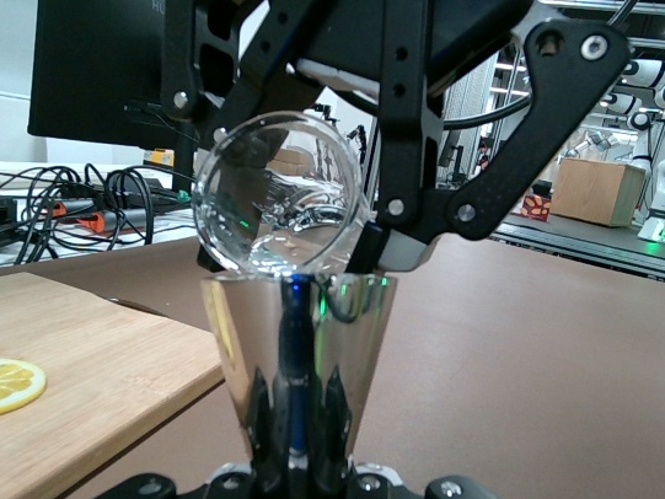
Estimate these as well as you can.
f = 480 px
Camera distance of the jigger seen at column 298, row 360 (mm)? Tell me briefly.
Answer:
About 101 mm from the camera.
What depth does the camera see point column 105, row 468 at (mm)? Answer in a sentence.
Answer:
That's 240 mm.
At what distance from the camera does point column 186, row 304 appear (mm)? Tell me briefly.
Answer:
471 mm from the camera.
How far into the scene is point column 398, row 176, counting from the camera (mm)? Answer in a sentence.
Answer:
I'd estimate 145 mm.
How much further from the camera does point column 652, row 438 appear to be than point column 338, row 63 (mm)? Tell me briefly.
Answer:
About 208 mm further away.
